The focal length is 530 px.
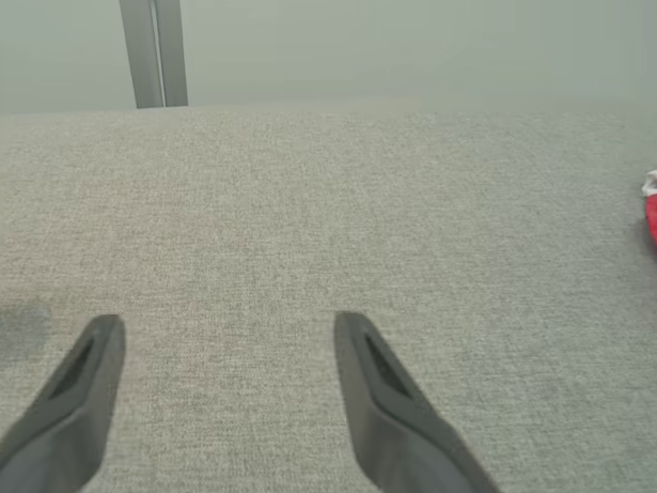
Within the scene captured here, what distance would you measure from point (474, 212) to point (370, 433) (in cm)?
22.1

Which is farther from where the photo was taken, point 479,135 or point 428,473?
point 479,135

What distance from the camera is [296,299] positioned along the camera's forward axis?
0.738 ft

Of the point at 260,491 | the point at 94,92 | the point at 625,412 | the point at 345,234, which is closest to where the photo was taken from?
the point at 260,491

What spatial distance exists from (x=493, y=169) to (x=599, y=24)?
0.468 m

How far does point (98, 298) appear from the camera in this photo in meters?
0.210

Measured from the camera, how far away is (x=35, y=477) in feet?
0.202

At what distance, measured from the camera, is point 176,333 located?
0.201 meters

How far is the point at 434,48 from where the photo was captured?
0.674 meters

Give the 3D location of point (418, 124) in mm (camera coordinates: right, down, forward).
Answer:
(56, -80, 375)

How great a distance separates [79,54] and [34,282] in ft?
1.580

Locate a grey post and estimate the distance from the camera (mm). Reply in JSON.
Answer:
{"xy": [137, 4], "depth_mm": 579}

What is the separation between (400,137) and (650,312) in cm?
17.2

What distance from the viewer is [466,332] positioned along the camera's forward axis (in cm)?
22.4

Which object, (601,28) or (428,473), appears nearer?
(428,473)

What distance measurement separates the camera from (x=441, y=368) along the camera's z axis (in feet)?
0.681

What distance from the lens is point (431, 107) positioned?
40.0cm

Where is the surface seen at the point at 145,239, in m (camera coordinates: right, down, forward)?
(-0.088, -0.004, 0.245)
